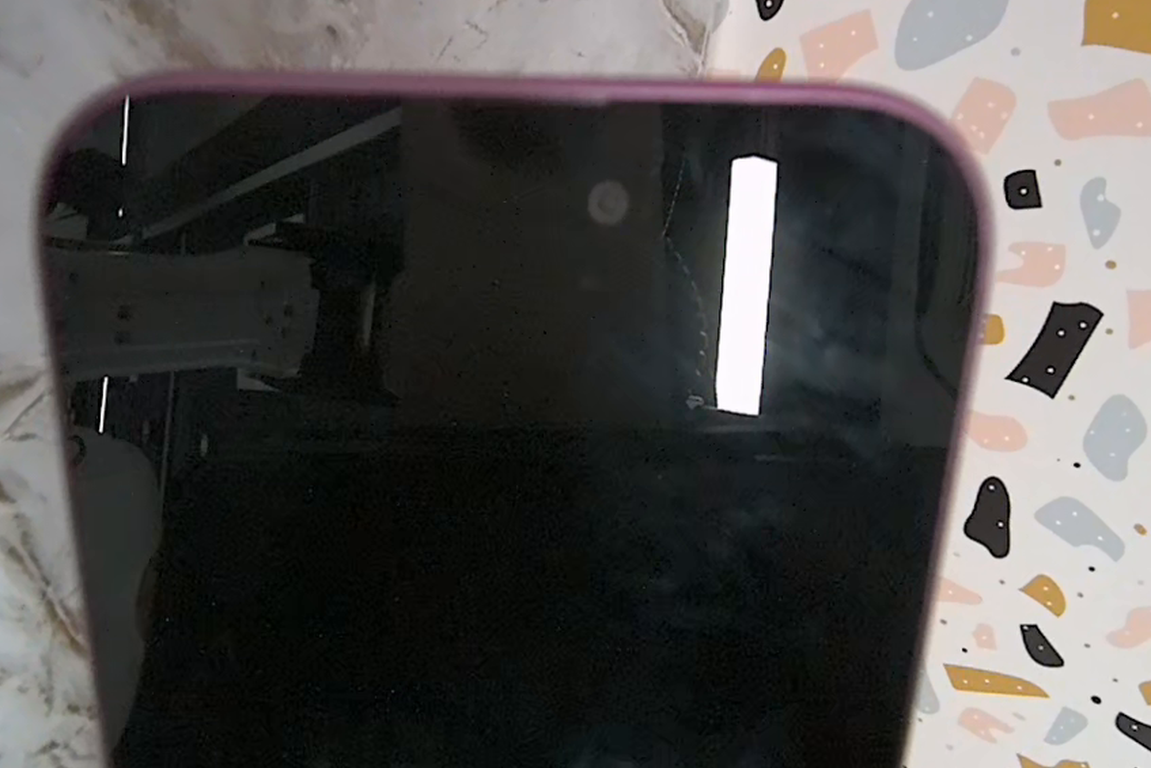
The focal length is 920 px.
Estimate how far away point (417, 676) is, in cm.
7.8
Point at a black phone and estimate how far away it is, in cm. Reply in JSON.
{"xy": [517, 362], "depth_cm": 7.0}
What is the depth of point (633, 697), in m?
0.078
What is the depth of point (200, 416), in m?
0.071
